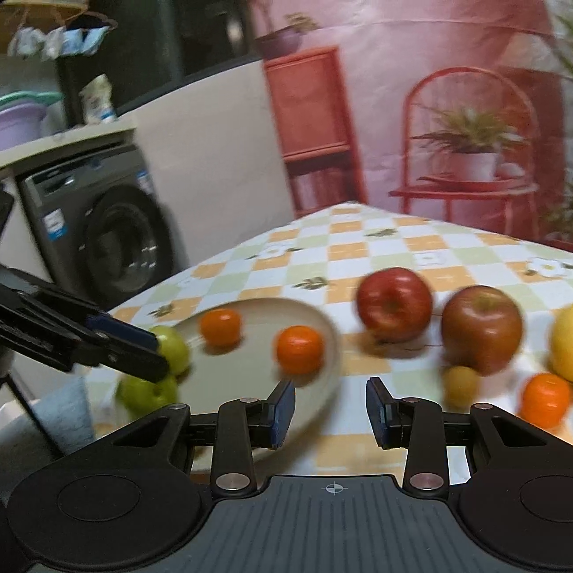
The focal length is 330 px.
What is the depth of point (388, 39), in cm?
63.0
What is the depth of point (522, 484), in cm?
4.9
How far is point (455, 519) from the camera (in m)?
0.045
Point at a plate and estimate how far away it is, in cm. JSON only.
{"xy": [246, 370], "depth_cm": 27.0}
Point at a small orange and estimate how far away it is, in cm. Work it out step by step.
Position in the image: (297, 345)
Endpoints: (274, 349), (323, 349)
Apparent size = 323 - 274 = 49 px
Real size ≈ 3.6 cm
Distance = focal length × real size / apparent size = 330 × 3.6 / 49 = 24.2 cm
